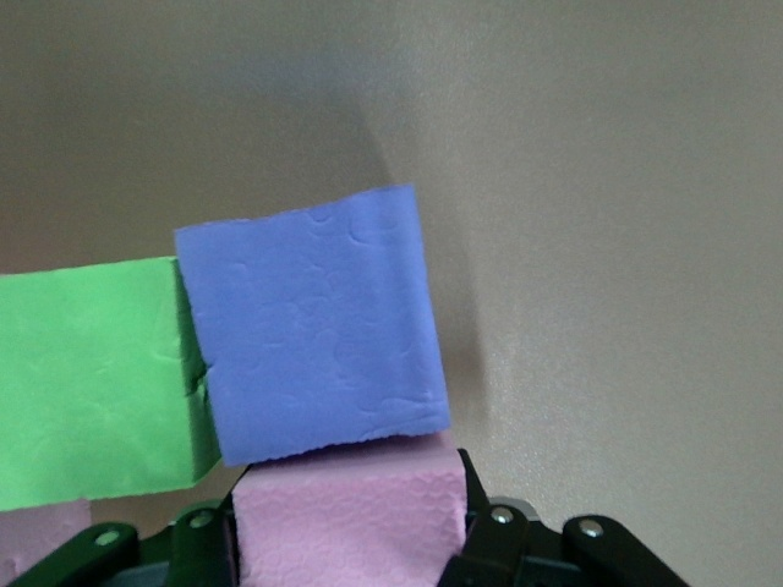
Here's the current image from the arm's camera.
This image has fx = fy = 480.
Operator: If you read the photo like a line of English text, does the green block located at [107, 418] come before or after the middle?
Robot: Before.
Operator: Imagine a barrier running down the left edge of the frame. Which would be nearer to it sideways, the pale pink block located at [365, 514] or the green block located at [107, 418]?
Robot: The green block.
